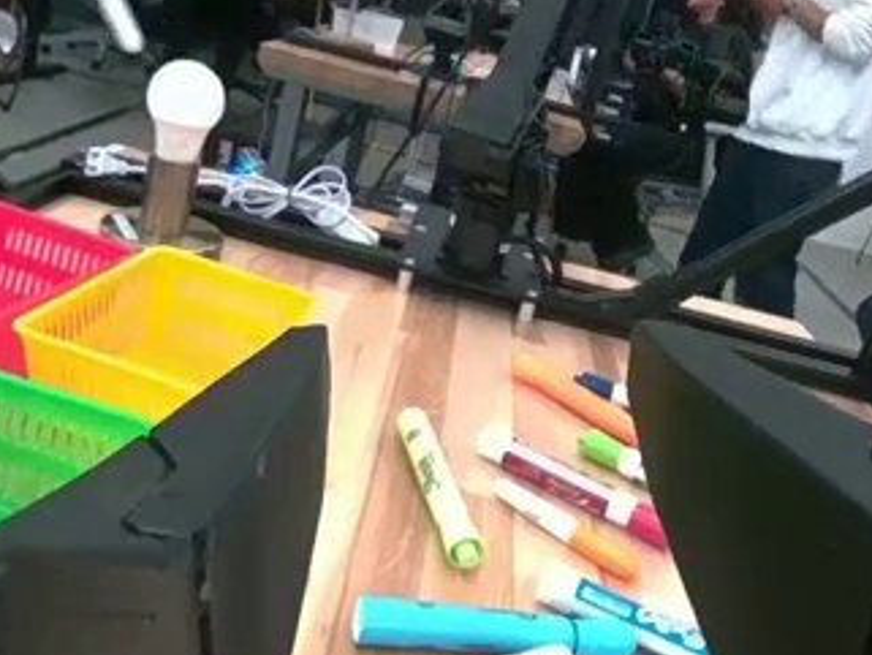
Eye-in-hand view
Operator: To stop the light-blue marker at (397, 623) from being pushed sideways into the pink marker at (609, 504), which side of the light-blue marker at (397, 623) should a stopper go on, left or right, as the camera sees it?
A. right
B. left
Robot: A.
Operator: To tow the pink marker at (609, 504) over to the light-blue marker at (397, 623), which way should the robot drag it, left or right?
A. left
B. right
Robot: A.
